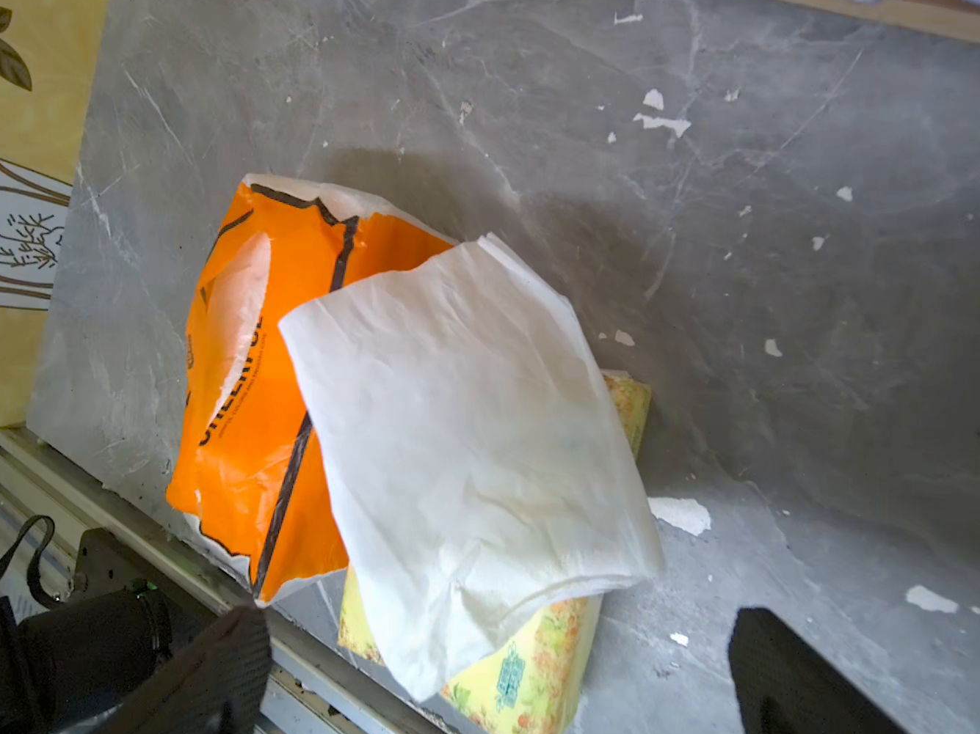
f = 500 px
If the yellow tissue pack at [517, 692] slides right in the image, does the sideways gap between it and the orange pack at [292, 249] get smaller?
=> no
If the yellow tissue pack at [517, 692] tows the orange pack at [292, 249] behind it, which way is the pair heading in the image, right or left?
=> right
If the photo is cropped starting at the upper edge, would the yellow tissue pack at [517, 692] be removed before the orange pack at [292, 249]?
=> no
